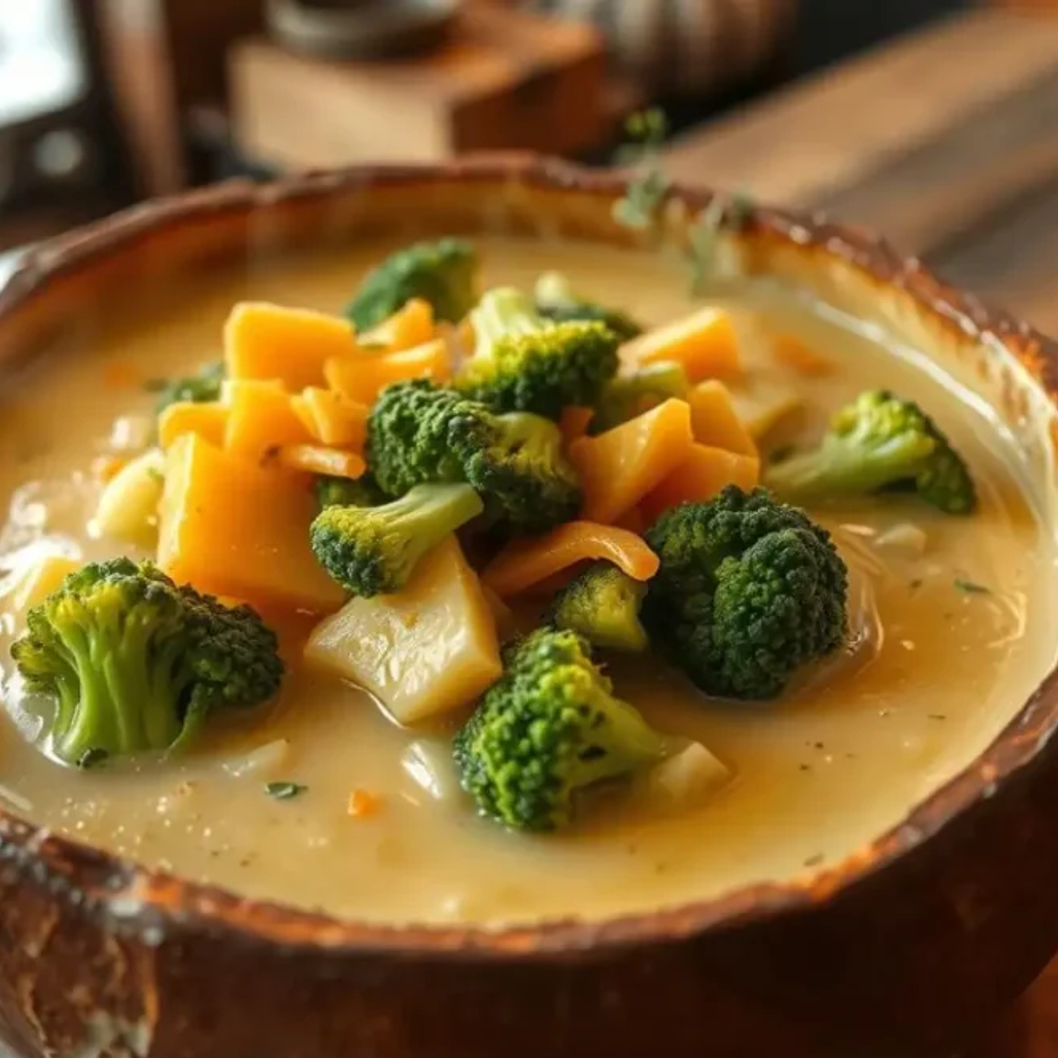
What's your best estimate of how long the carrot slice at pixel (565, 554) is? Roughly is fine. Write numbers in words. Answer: one inch
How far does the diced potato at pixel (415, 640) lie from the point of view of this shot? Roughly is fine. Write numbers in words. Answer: fourteen inches
